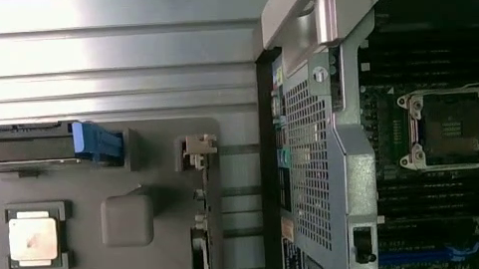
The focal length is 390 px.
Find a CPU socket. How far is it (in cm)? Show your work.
Position in the image: (452, 122)
Edge pixels: (447, 90), (451, 169)
Span in the image = sqrt((451 - 447)**2 + (169 - 90)**2) = 79 px
Physical span ~ 7.4 cm
Depth = focal length * physical span / span in the image = 390 * 7.4 / 79 = 36.5 cm
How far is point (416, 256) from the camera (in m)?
0.355
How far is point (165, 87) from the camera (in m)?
0.373
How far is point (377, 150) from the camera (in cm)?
36.0
